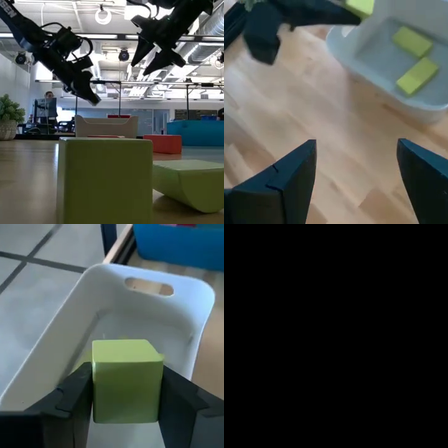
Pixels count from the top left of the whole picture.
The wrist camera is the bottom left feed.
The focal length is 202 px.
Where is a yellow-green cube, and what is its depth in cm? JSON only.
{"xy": [126, 380], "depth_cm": 8.5}
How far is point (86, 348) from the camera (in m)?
0.260
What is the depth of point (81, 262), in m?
1.707
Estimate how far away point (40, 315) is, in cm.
146.4
